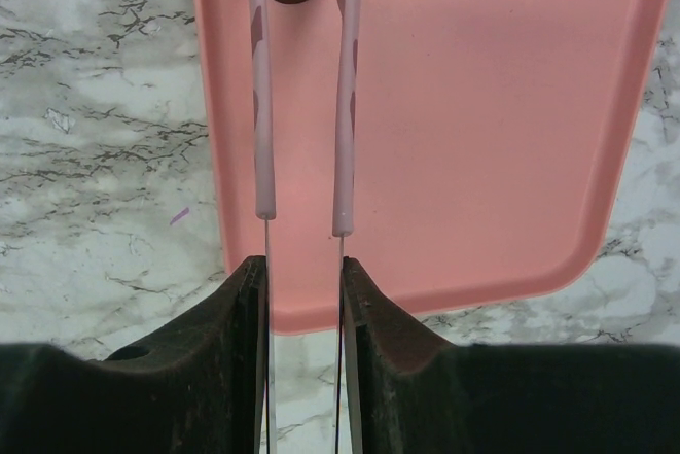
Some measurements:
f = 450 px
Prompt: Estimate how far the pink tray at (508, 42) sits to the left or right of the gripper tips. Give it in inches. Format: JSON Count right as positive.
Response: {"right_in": 3.8}

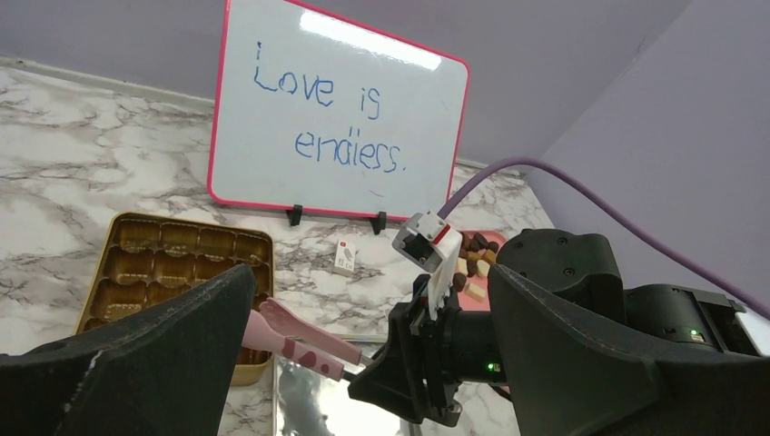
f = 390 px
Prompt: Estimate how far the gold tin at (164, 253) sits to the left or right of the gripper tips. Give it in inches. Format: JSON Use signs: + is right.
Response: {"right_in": -9.7}

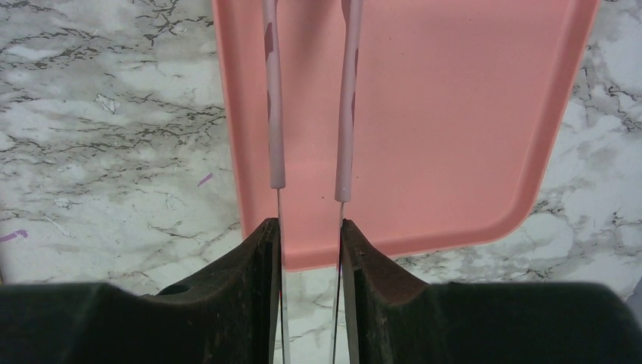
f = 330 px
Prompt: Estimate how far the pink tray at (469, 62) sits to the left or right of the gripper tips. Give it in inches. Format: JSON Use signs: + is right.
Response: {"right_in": 3.8}

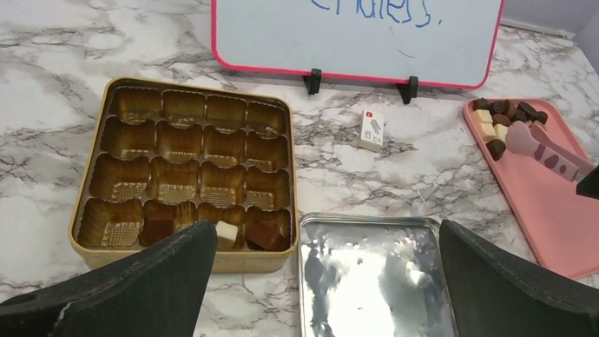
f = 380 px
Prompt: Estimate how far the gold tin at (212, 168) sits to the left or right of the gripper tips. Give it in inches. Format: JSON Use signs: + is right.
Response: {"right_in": -4.8}

